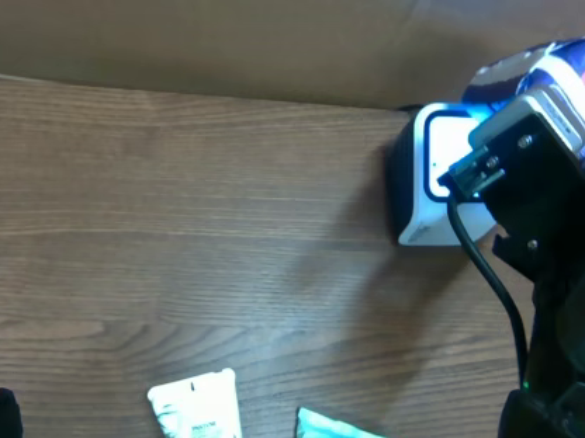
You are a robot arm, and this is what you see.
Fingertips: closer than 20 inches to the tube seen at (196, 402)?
yes
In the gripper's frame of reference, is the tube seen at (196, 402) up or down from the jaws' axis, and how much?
down by 8.2 inches
